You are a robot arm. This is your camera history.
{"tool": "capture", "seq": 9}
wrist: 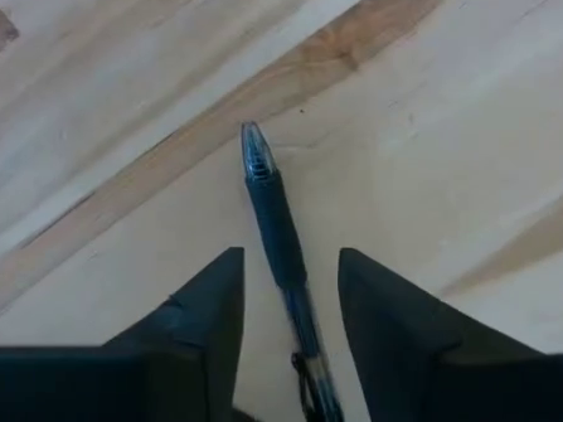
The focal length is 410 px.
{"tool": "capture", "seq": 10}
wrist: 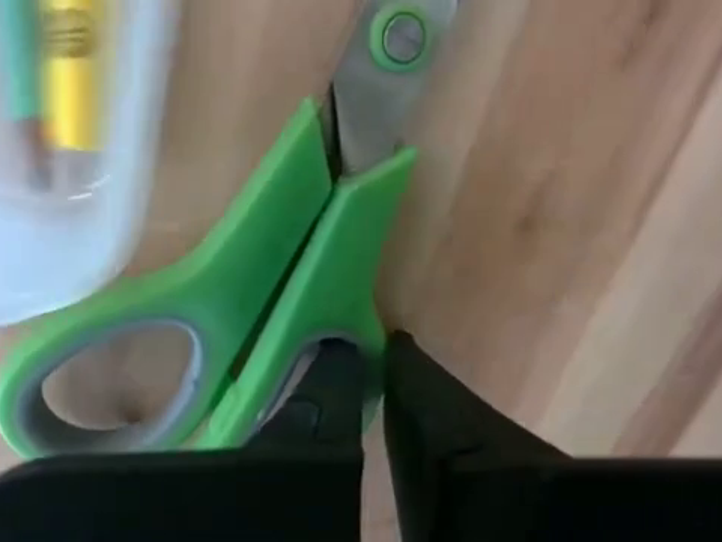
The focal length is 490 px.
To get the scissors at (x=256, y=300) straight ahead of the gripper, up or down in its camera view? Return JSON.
{"value": "up"}
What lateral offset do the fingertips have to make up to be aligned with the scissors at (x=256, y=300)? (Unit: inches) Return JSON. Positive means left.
{"left_in": 1}
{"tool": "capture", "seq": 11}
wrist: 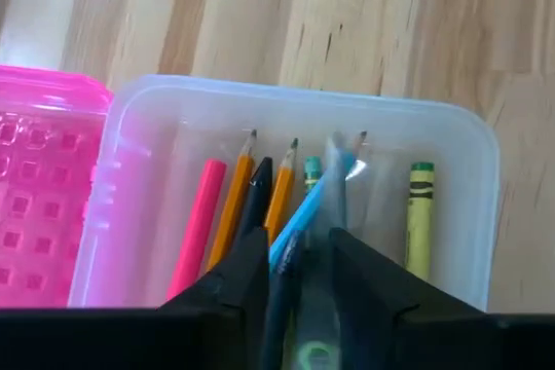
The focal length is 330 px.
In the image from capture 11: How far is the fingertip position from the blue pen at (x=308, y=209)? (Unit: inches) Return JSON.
{"value_in": 1}
